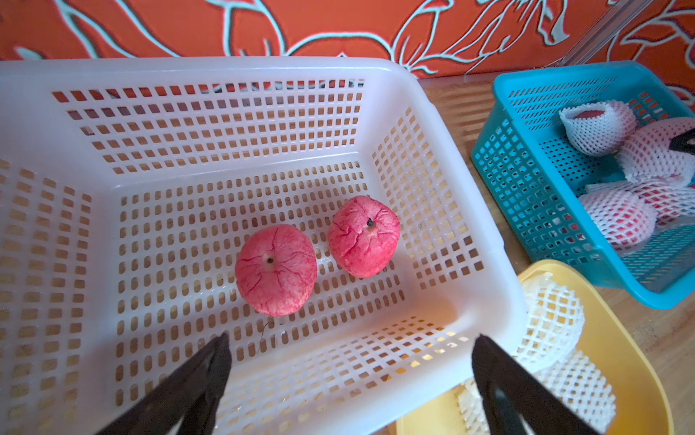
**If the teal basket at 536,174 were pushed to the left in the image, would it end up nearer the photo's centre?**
yes

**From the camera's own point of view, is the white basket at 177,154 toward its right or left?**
left

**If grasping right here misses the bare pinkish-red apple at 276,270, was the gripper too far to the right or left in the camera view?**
right

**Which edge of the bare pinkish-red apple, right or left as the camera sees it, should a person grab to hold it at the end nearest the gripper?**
right

